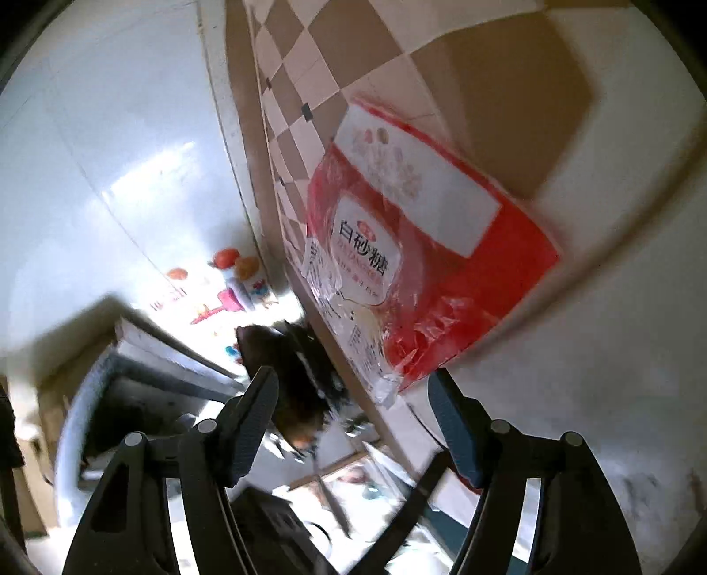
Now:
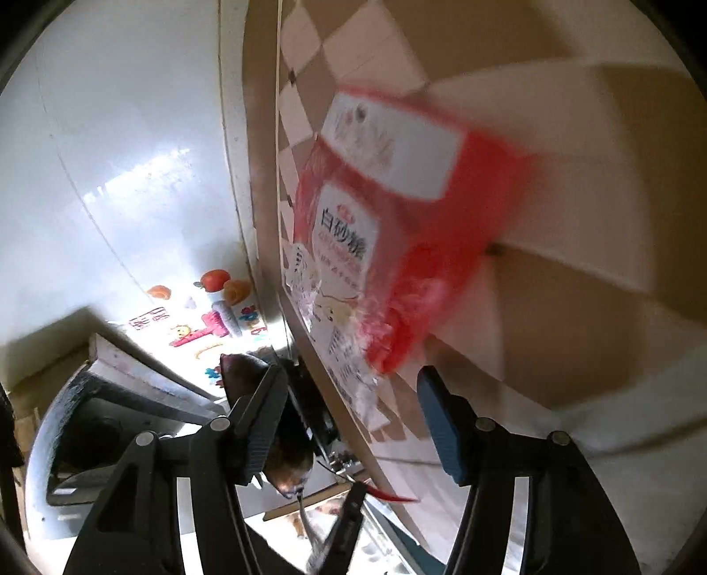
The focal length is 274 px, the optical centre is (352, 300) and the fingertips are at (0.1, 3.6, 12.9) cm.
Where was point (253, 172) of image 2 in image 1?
[249, 158]
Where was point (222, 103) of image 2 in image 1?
[215, 102]
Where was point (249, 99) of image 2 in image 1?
[238, 97]
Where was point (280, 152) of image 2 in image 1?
[269, 140]
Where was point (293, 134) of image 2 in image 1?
[277, 127]
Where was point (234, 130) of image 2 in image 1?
[230, 125]
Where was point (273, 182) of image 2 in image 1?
[267, 165]
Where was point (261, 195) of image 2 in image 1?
[259, 178]
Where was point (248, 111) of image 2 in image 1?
[238, 105]
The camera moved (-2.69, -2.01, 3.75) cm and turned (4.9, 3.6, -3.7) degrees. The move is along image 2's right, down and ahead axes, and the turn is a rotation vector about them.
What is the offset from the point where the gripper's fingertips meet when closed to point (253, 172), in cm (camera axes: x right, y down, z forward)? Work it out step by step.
Same point in image 1: (249, 158)
Lens distortion: too large to triangulate
Depth by eye ≈ 26.4 cm
Right of the camera ≈ -11.0 cm
Down from the camera ≈ -14.1 cm
From the fingertips = (right, down, depth) - fingertips = (-11.0, -14.1, 26.4) - (0.1, 3.6, 12.9) = (-11.1, -17.7, 13.5) cm
Is that point where the fingertips would close? no
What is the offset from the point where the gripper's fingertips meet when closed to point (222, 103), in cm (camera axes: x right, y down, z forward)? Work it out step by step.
Same point in image 1: (215, 102)
Lens distortion: too large to triangulate
Depth by eye ≈ 18.9 cm
Right of the camera ≈ -12.5 cm
Down from the camera ≈ -18.9 cm
From the fingertips = (right, down, depth) - fingertips = (-12.5, -18.9, 18.9) - (0.1, 3.6, 12.9) = (-12.6, -22.5, 6.0) cm
Is that point where the fingertips would close? no
